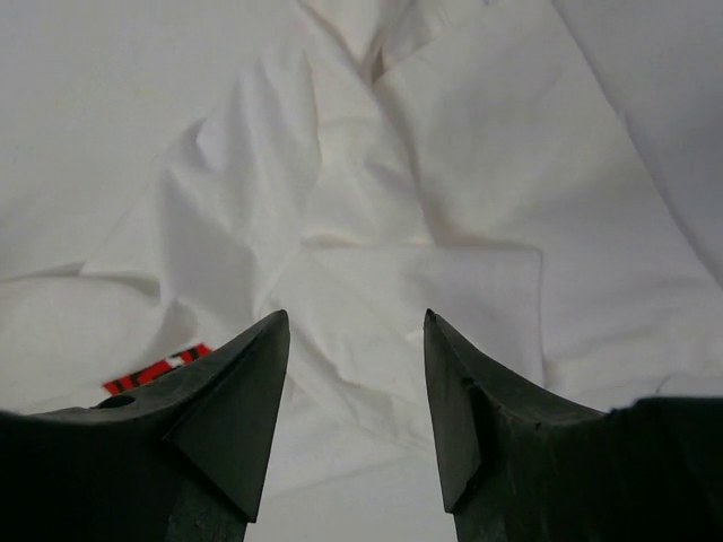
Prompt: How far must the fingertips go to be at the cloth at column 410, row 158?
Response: 128 millimetres.

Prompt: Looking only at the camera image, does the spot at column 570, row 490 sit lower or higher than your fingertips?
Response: Lower.

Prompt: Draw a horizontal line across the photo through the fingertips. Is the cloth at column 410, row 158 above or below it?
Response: Above.

